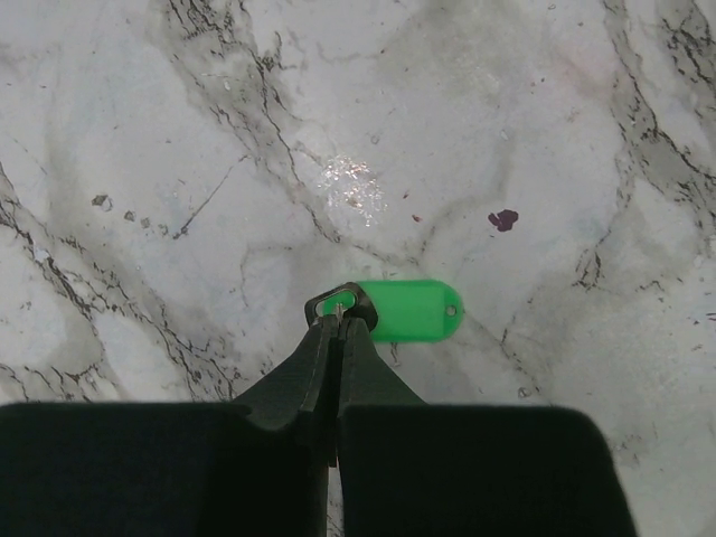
(1) Do you have the marble table in sight? Answer yes or no.
Solution: Yes.
(2) I want to know how far the spot at column 132, row 131 is from the camera. [centimetres] Answer in a sentence.
Solution: The scene depth at the spot at column 132, row 131 is 17.4 cm.
(3) How far back from the lens is the green key (centimetres)? Answer in a sentence. (Use 'null' if it's out of view.)
Solution: From the lens, the green key is about 15.2 cm away.
